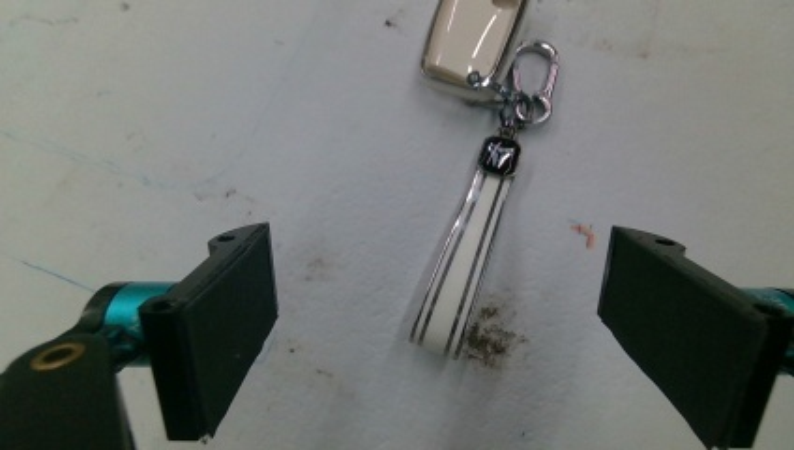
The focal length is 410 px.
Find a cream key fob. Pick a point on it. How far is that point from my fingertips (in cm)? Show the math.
Where the fingertips would meet: at (431, 251), depth: about 11.4 cm
Cream key fob: at (478, 25), depth: about 18.3 cm
Forward = object depth - fingertip depth = 18.3 - 11.4 = 6.9 cm
Right of the fingertips: about 2.7 cm
Down from the fingertips: about -9.8 cm
Total distance = sqrt(forward^2 + right^2 + down^2) = sqrt(6.9^2 + 2.7^2 + (-9.8)^2) = 12.3 cm
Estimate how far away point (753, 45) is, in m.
0.18
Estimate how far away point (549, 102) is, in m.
0.18
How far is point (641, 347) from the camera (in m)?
0.09
